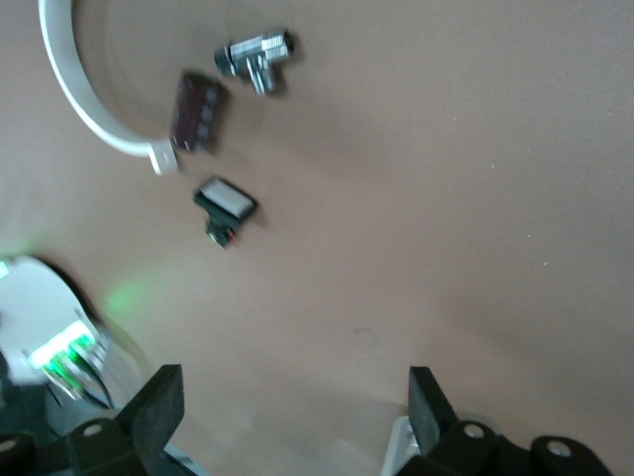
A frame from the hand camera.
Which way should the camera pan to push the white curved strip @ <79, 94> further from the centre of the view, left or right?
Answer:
right
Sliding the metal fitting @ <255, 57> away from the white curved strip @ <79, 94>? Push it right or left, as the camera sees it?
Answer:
right
